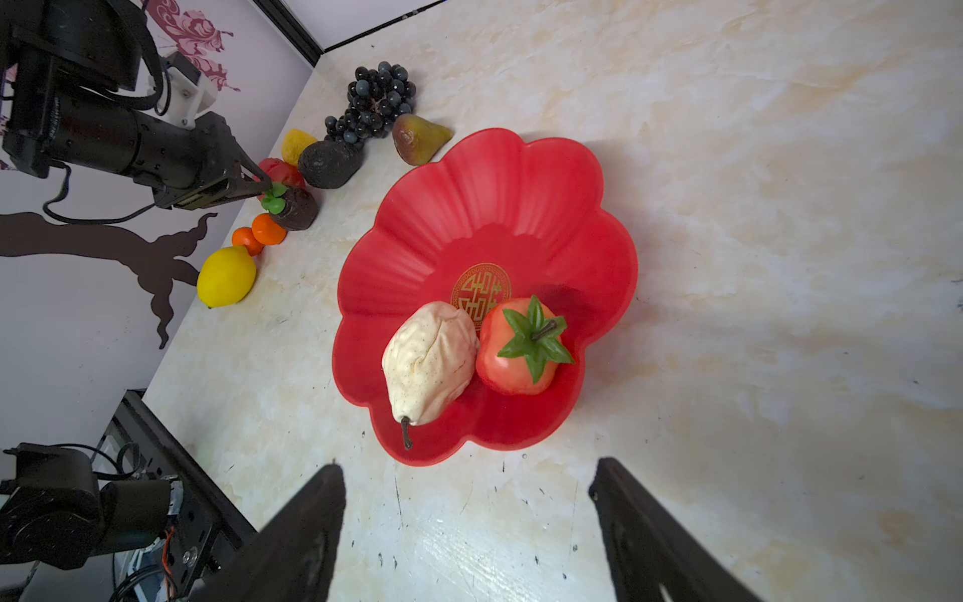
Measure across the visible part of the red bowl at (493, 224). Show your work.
Actual span ≈ 24.5 cm
Edge pixels: (392, 456), (565, 139)
Span in pixels = sqrt((565 - 392)^2 + (456 - 139)^2) = 361 px
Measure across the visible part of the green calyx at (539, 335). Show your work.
Actual span ≈ 4.4 cm
Edge pixels: (499, 357), (566, 322)
Span in pixels = sqrt((566 - 499)^2 + (357 - 322)^2) = 76 px
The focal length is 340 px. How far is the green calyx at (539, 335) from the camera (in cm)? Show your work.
Distance from the camera = focal length * actual span / span in pixels = 340 * 4.4 / 76 = 19.7 cm
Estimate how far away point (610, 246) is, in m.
0.214
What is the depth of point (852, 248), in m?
0.191
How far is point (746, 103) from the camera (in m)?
0.249
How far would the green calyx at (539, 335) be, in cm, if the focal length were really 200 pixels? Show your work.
Distance from the camera = focal length * actual span / span in pixels = 200 * 4.4 / 76 = 11.6 cm
